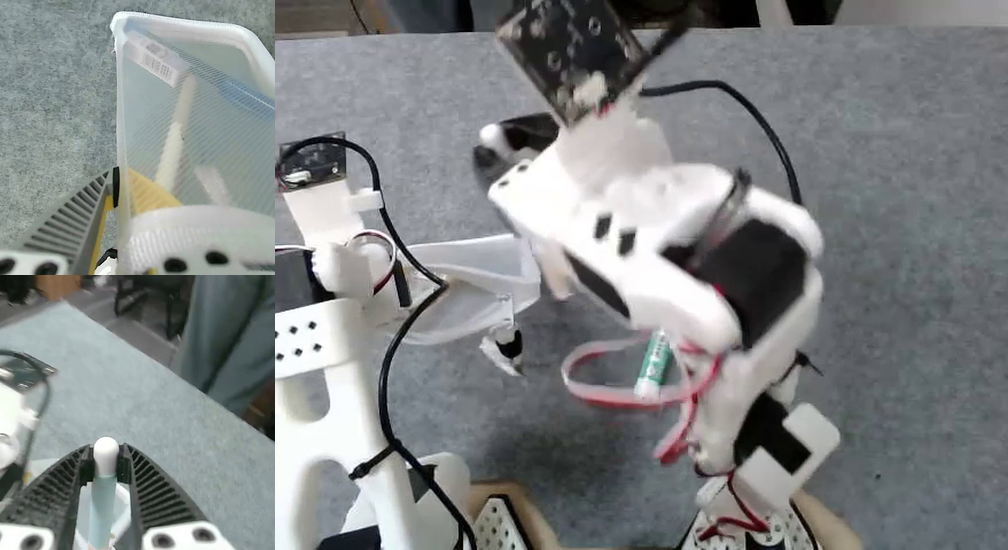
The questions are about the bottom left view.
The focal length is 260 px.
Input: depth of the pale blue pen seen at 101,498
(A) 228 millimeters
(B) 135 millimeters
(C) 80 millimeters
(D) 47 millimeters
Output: B
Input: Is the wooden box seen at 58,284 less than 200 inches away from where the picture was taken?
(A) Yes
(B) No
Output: A
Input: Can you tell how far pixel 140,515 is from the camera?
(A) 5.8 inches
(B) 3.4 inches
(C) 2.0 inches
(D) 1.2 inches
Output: B
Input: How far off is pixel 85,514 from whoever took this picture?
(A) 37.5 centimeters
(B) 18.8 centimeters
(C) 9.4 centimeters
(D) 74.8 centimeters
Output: A
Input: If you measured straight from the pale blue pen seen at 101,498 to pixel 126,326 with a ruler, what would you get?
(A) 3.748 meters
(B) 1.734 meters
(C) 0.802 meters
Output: B
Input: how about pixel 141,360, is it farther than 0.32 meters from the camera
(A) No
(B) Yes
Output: B
